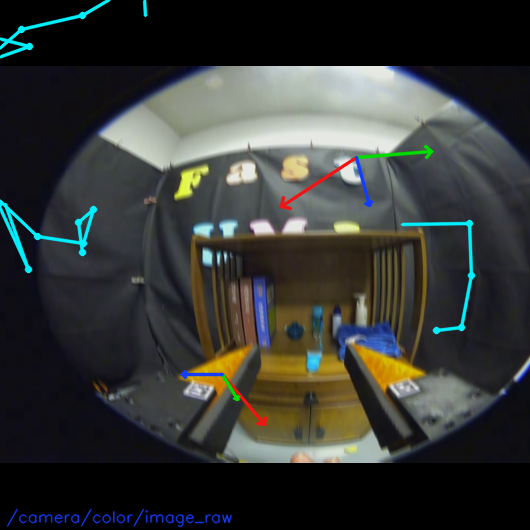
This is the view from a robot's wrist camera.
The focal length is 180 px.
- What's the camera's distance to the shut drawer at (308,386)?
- Its depth is about 34.5 centimeters.
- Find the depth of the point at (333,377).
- Roughly 33.0 centimeters from the viewpoint.
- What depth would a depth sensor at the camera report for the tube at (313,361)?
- 41.2 centimeters or so.
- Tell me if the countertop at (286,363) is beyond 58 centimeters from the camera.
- no
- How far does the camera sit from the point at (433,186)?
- Approximately 60.5 centimeters.
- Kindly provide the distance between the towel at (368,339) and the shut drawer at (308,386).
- That's roughly 22.3 centimeters.
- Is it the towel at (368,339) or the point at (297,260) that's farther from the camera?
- It would be the point at (297,260).
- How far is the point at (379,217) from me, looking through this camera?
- That's 93.4 centimeters.
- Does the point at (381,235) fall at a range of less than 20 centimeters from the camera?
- no
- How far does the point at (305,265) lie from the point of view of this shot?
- Approximately 70.8 centimeters.
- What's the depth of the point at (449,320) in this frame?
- Depth: 50.7 centimeters.
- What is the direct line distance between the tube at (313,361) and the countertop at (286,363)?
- Around 8.1 centimeters, point to point.
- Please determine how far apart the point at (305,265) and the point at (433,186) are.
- They're about 95.9 centimeters apart.
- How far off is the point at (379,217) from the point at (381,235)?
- Best guess: 80.4 centimeters.
